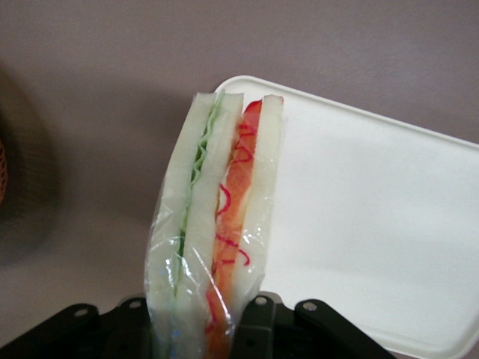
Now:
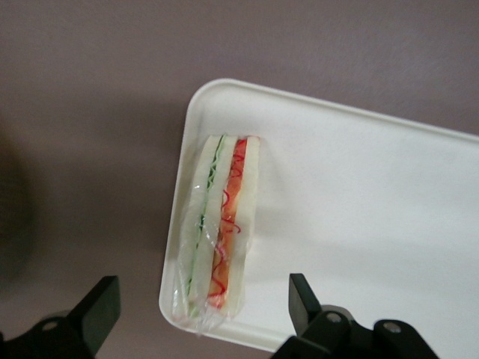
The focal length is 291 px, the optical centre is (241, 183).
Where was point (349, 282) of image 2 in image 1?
[340, 259]
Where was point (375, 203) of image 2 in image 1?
[367, 191]
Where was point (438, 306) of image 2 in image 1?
[415, 282]
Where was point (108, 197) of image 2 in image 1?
[130, 175]
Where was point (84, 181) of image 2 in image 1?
[110, 159]
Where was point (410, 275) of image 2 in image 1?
[393, 255]
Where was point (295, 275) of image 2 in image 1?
on the gripper
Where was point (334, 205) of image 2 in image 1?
[332, 191]
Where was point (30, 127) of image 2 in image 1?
[63, 108]
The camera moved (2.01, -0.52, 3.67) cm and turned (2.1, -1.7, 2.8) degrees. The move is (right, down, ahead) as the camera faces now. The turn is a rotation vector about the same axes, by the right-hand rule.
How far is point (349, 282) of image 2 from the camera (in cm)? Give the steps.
In image 1: (340, 259)
Lens distortion: small
Without the rotation = (340, 259) rotated by (-2.1, 1.7, -2.8) degrees = (355, 266)
Shift in y = 266 - 282 = -16 px
Pixels from centre = 266 - 183 = 83 px
Depth = (focal length * move down - pixels from centre * move ahead) / shift = (291 * (-0.52) - 83 * 3.67) / (-16) = (-151.32 - 304.61) / (-16) = -455.93 / (-16) = 28.5 cm
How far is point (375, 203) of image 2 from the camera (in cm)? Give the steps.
In image 1: (367, 191)
Lens distortion: small
Without the rotation = (367, 191) rotated by (-2.1, 1.7, -2.8) degrees = (378, 195)
Shift in y = 195 - 203 = -8 px, too small to triangulate
Estimated depth: about 26.6 cm
